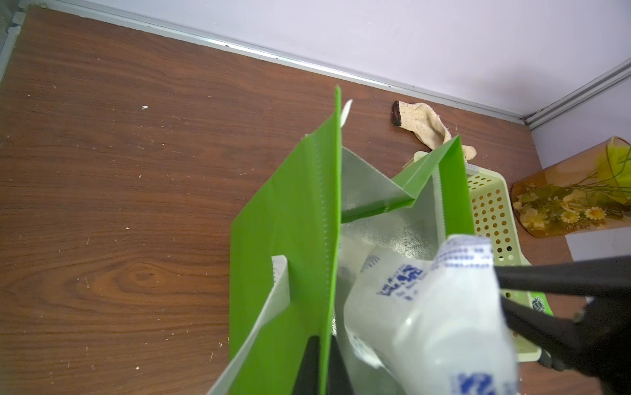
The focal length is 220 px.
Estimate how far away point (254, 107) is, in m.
0.397
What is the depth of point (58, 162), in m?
0.285
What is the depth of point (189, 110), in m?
0.358
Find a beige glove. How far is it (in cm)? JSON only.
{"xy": [417, 118], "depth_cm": 50.2}
